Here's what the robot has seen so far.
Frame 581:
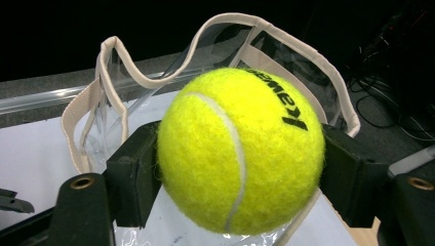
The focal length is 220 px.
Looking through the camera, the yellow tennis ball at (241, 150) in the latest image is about 7 cm away.
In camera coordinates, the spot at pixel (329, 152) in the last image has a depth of 8 cm.
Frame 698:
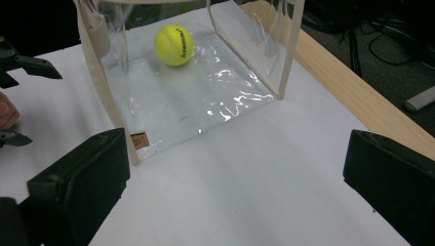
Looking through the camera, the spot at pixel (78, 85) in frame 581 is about 120 cm away.
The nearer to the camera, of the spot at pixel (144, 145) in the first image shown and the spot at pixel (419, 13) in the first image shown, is the spot at pixel (144, 145) in the first image shown.
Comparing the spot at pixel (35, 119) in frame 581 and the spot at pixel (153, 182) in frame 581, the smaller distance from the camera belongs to the spot at pixel (153, 182) in frame 581.
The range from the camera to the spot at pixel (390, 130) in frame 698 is 36 cm.
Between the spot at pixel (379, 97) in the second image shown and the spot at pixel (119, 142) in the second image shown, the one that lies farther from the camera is the spot at pixel (379, 97) in the second image shown.
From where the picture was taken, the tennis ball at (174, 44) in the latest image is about 35 cm away.
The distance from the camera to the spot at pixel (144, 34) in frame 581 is 114 cm.
